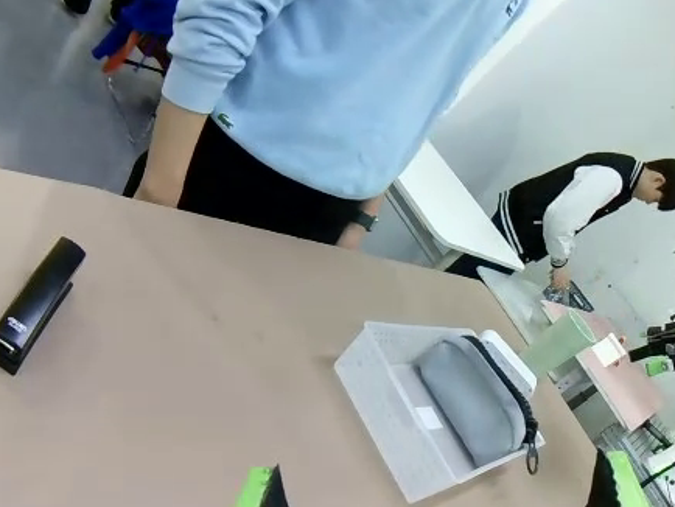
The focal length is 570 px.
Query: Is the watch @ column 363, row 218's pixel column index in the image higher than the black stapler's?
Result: Yes.
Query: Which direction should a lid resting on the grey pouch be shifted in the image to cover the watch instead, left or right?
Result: Left.
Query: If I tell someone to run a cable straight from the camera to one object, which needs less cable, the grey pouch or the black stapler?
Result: The black stapler.
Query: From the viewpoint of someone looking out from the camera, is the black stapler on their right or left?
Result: Left.
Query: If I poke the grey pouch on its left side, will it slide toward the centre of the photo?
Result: No.
